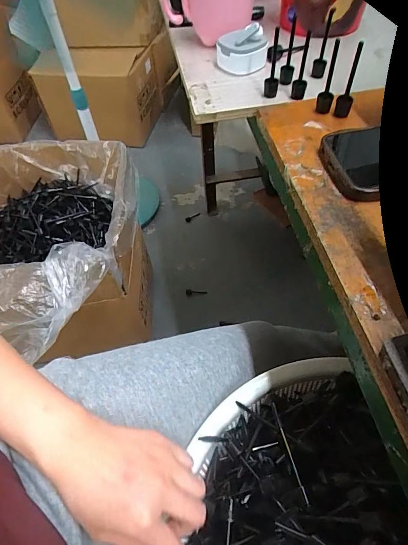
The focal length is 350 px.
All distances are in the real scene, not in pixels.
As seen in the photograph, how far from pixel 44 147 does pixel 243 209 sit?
707mm

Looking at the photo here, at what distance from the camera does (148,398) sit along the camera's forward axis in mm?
339

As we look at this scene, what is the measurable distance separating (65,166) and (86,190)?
0.071 meters

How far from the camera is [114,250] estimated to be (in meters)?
0.625

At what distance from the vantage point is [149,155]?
4.949 ft

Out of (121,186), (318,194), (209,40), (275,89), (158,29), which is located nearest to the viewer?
(318,194)

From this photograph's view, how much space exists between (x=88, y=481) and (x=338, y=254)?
239 mm

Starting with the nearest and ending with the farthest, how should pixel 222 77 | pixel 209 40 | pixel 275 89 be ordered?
1. pixel 275 89
2. pixel 222 77
3. pixel 209 40

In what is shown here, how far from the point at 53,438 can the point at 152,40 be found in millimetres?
1533

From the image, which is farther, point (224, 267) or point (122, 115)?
point (122, 115)

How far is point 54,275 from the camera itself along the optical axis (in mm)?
569

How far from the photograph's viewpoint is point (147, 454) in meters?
0.271

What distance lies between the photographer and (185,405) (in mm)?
355

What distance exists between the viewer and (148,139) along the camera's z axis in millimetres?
1533

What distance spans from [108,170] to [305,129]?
57.4 cm

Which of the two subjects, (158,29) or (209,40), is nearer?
(209,40)

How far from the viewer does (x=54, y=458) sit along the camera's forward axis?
25.0cm

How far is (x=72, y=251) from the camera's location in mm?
583

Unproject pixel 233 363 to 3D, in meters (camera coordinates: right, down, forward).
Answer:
(0.034, 0.105, 0.407)

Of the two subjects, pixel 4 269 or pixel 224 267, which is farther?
pixel 224 267

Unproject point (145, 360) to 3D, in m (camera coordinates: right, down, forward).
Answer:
(-0.062, 0.093, 0.373)

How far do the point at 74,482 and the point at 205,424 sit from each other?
14.1cm

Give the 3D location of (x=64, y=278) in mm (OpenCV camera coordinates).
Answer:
(-223, 10, 561)
